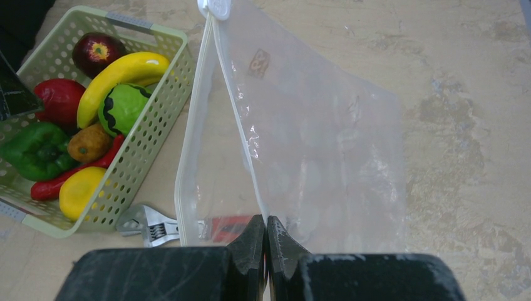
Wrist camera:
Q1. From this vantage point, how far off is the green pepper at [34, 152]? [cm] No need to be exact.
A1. about 34 cm

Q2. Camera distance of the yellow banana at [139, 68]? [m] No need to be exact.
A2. about 0.39 m

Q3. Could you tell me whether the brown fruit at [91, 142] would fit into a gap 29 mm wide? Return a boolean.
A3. false

